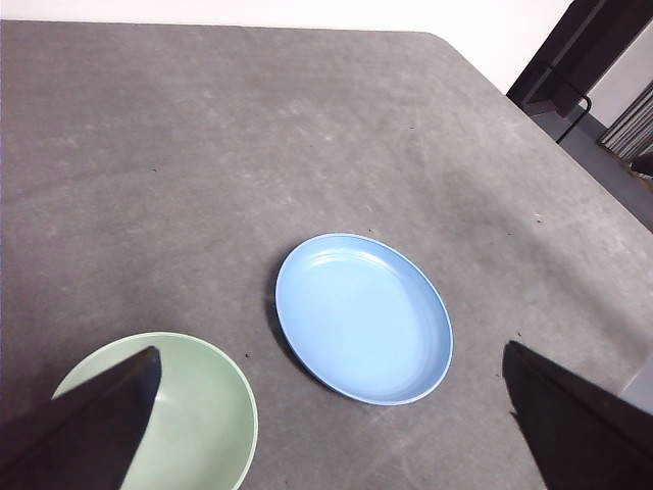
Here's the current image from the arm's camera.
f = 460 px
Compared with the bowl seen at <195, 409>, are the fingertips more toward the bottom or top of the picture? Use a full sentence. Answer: The fingertips are closer to the top edge than the bowl seen at <195, 409>.
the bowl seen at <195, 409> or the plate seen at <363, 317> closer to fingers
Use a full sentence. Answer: Out of the bowl seen at <195, 409> and the plate seen at <363, 317>, the TCP is closer to the bowl.
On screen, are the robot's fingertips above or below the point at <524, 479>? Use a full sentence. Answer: The robot's fingertips appear above the point at <524, 479> in the photo.
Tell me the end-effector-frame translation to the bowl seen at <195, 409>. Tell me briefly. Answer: Shift 11.1 cm left, 18.0 cm down and 19.4 cm forward.
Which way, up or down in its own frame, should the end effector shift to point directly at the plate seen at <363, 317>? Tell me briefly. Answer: You'd move down.
